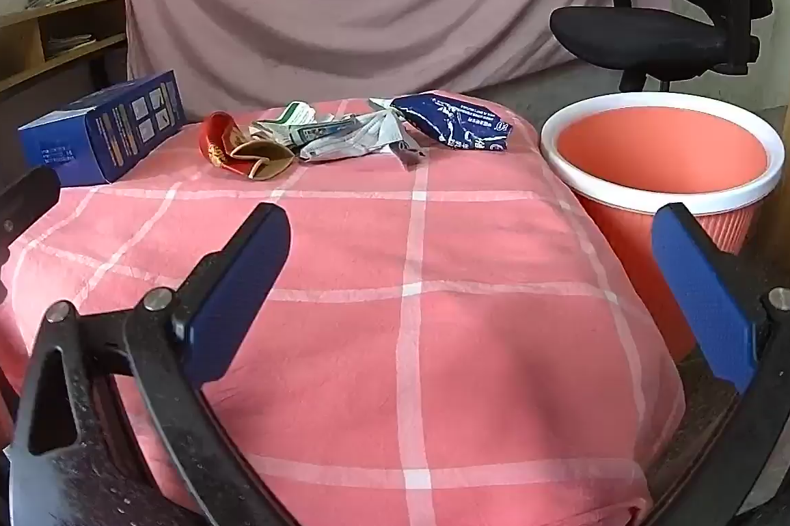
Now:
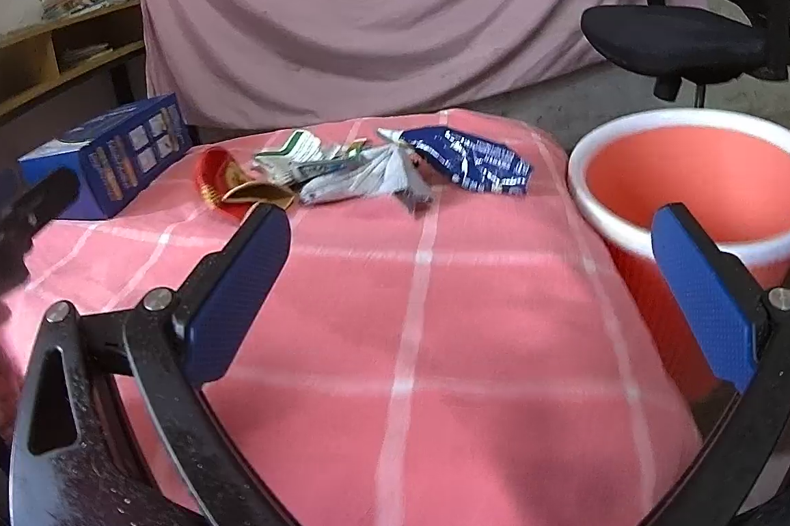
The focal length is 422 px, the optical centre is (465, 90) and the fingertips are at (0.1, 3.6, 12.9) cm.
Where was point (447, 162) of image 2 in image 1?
[434, 125]
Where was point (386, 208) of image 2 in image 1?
[381, 164]
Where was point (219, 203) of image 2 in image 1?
[225, 160]
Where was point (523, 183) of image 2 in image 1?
[503, 139]
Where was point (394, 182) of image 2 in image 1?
[389, 137]
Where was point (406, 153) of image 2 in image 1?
[398, 117]
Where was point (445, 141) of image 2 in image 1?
[432, 106]
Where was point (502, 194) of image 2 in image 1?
[485, 150]
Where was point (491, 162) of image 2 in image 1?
[474, 122]
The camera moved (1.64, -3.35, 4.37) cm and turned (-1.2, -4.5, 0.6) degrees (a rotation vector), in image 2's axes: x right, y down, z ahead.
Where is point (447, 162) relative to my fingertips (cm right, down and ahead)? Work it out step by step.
In image 1: (434, 125)
Lens distortion: small
Without the rotation = (434, 125) rotated by (1.2, 4.5, -0.6) degrees = (468, 116)
Disparity in y = 116 - 162 = -46 px
Pixels from centre = 116 - 90 = 26 px
Depth = (focal length × move down - pixels from centre × move ahead) / disparity = (422 × (-3.35) - 26 × 4.37) / (-46) = (-1413.7 - 113.62) / (-46) = -1527.32 / (-46) = 33.2 cm
Right of the camera = (x - centre x) × depth / focal length = (447 - 465) × 33.2 / 422 = -1.4 cm
Down from the camera = (y - centre y) × depth / focal length = (162 - 90) × 33.2 / 422 = 5.7 cm
Offset = (right, down, depth) - fingertips = (-1.4, 5.7, 33.2) - (0.1, 3.6, 12.9) = (-1.5, 2.1, 20.3) cm
Would closing now pinch that exact spot? no
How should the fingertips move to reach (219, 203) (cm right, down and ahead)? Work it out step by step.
In image 1: (225, 160)
Lens distortion: too large to triangulate
Depth by eye ≈ 27.6 cm
Right of the camera ≈ -19.0 cm
Down from the camera ≈ 8.8 cm
Offset = (right, down, depth) - fingertips = (-19.0, 8.8, 27.6) - (0.1, 3.6, 12.9) = (-19.1, 5.2, 14.7) cm
Would closing now pinch that exact spot? no
